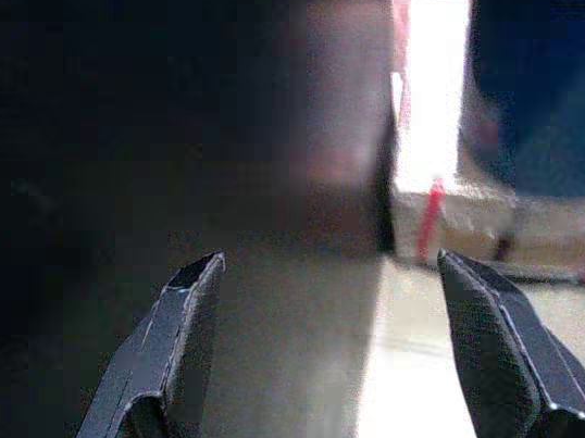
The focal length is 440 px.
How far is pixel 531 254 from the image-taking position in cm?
65.5

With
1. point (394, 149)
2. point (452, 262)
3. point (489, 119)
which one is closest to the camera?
point (452, 262)

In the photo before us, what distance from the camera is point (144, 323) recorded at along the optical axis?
3.22 inches

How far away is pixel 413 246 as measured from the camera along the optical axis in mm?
715

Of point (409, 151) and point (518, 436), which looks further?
point (409, 151)

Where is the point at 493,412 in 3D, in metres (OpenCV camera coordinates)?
(0.037, 0.036, 0.083)

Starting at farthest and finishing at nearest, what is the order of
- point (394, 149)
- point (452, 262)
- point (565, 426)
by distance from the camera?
point (394, 149), point (452, 262), point (565, 426)

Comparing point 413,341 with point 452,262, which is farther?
point 413,341

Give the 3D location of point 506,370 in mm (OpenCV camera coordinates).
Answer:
(37, 26, 79)

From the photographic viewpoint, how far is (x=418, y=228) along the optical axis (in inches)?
25.92

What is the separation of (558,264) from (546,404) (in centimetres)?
69.9

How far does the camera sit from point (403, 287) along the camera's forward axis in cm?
77.7

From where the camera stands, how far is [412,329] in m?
0.734

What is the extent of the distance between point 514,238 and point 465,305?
1.932ft

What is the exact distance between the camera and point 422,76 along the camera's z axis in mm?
635

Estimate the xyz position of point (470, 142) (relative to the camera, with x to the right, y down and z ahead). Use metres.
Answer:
(0.215, -0.092, 0.541)

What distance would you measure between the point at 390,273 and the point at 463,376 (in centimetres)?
70.4

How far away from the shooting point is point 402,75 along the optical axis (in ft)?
2.112

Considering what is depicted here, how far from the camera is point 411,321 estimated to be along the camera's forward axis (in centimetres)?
74.1

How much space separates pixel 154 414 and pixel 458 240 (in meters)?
0.653

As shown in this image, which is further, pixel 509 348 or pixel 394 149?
pixel 394 149

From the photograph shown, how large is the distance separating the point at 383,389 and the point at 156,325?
2.256ft

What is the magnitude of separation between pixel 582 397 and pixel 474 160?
0.537 m
